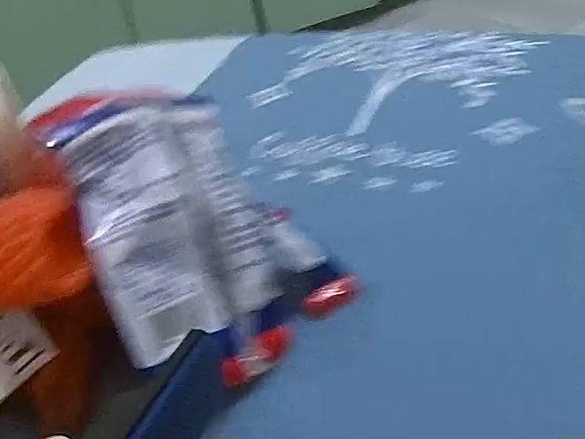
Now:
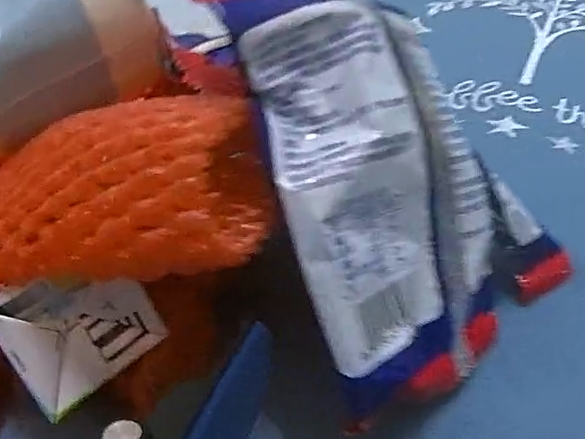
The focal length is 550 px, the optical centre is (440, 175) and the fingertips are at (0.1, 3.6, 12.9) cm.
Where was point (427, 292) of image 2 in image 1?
[208, 310]
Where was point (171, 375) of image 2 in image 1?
[60, 377]
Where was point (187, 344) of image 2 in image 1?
[70, 356]
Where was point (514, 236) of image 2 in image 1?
[285, 266]
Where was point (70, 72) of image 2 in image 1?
out of view
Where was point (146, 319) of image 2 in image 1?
[41, 342]
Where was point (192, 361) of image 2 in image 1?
[73, 367]
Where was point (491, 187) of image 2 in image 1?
[261, 230]
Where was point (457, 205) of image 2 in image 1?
[230, 246]
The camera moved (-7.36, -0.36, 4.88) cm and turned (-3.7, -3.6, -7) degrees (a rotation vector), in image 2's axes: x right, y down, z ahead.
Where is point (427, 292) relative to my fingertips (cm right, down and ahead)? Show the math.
In image 1: (208, 310)
Lens distortion: too large to triangulate
Depth ≈ 14.3 cm
Right of the camera = (x − centre x) × depth / focal length = (427 − 440) × 14.3 / 550 = -0.3 cm
Down from the camera = (y − centre y) × depth / focal length = (292 − 175) × 14.3 / 550 = 3.0 cm
From the fingertips = (right, down, depth) − fingertips = (-0.3, 3.0, 14.3) − (0.1, 3.6, 12.9) = (-0.4, -0.6, 1.4) cm
Would closing now pinch that exact spot? maybe
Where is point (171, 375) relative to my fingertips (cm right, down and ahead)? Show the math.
In image 1: (60, 377)
Lens distortion: too large to triangulate
Depth ≈ 13.9 cm
Right of the camera ≈ -7.9 cm
Down from the camera ≈ 5.8 cm
From the fingertips = (right, down, depth) − fingertips = (-7.9, 5.8, 13.9) − (0.1, 3.6, 12.9) = (-8.0, 2.2, 1.0) cm
Would closing now pinch that exact spot? no
